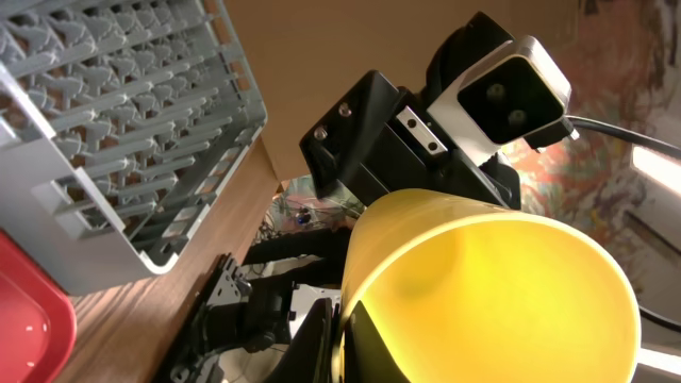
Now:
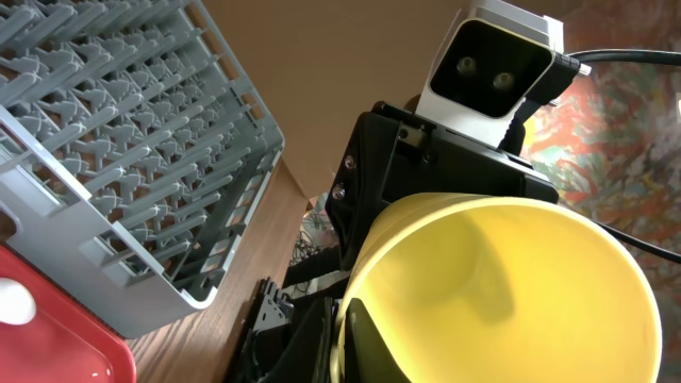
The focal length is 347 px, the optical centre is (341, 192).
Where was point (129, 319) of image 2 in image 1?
[77, 275]
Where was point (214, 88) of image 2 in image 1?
[202, 49]
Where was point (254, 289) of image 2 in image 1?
[213, 264]
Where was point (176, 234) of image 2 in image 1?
[140, 193]
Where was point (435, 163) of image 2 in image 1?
moved
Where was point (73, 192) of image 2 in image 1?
[36, 127]
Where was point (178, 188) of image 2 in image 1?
[151, 145]
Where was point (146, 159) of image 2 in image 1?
[119, 108]
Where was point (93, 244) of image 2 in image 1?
[48, 188]
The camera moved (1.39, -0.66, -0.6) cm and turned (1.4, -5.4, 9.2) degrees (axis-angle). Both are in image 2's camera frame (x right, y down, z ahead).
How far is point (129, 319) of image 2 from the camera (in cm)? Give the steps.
Match in image 1: (77, 275)
Lens distortion: small
Without the rotation = (77, 275) rotated by (-1.4, 5.4, -9.2) degrees = (139, 315)
Shift in x = 139 - 129 = 10 px
Pixels from centre = 139 - 341 = -202 px
Depth = (focal length · move right - pixels from centre · move ahead) / shift = (347 · 1.39 - (-202) · (-0.6)) / 10 = (482.33 - 121.2) / 10 = 361.13 / 10 = 36.1 cm
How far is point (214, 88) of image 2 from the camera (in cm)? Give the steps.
Match in image 1: (202, 49)
Lens distortion: small
Without the rotation = (202, 49) rotated by (-1.4, 5.4, -9.2) degrees = (220, 84)
Shift in x = 220 - 214 = 6 px, too small to triangulate
Depth by eye ≈ 65.5 cm
